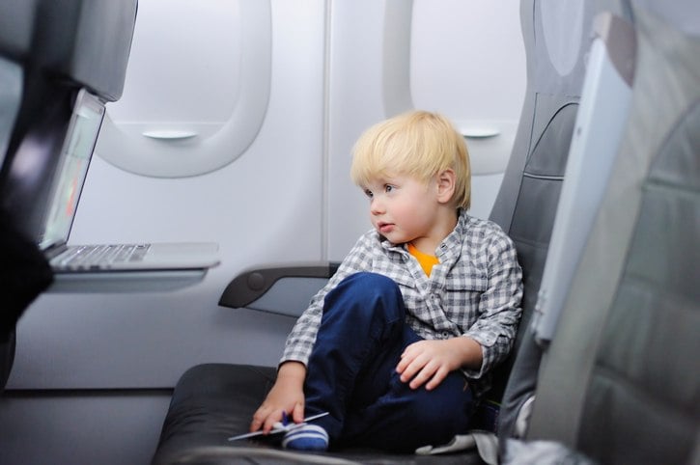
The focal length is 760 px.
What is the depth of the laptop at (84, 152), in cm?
125.6
